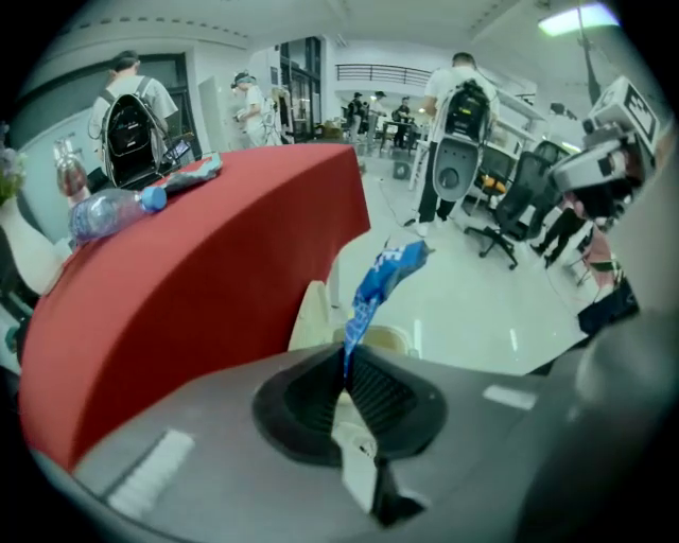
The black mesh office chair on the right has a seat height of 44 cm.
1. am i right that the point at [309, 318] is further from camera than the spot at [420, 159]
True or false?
False.
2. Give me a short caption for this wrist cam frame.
Gripper holding a blue wrapper
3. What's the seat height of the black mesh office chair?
44 cm
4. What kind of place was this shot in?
A bright indoor lab or office
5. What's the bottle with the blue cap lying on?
The red-covered table
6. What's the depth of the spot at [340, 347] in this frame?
It's roughly 0.100 m from the lens.
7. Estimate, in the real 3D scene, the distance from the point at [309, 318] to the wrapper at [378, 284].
About 0.175 m.
